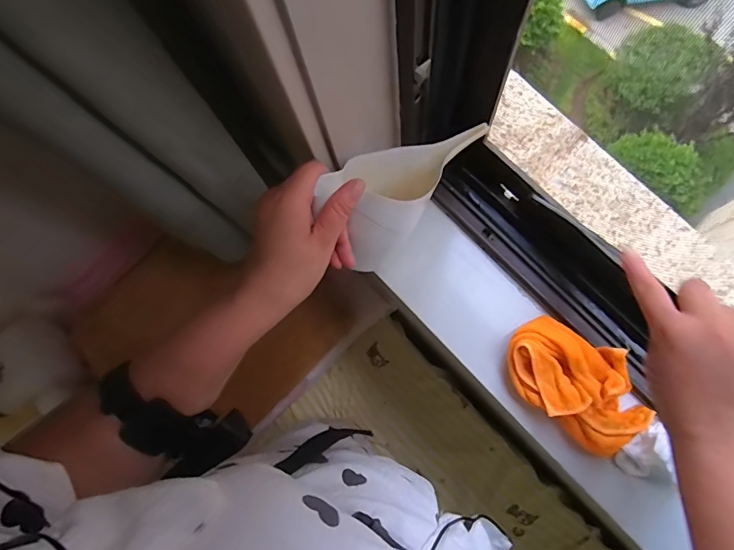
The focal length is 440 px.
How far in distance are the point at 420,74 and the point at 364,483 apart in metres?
0.359

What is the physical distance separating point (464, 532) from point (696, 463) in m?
0.195

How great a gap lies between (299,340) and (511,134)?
494mm

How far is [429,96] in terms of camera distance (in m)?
0.415

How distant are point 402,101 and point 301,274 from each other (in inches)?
7.69

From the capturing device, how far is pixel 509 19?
31.5 centimetres

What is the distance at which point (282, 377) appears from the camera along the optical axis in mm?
803

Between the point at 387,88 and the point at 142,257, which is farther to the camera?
the point at 142,257

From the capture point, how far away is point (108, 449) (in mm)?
325

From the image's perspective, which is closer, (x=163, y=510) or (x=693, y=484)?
(x=163, y=510)

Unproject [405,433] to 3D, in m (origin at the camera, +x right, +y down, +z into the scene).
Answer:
(0.079, 0.317, 0.868)

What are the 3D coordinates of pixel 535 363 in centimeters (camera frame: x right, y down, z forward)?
(17.4, 9.2, 43.8)

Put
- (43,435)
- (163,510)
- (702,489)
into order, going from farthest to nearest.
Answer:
(43,435)
(702,489)
(163,510)

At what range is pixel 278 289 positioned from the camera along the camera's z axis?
13.40 inches

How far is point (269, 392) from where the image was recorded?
31.52 inches

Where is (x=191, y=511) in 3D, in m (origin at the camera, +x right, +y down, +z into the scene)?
(-0.084, 0.114, 0.218)

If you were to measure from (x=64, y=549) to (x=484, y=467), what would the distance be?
0.765m

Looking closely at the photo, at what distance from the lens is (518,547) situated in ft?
2.590

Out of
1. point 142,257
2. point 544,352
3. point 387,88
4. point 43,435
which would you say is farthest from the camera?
point 142,257

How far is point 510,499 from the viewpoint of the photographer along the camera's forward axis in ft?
2.644

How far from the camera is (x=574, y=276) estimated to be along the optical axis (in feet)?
1.568

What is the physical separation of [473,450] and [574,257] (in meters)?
0.498
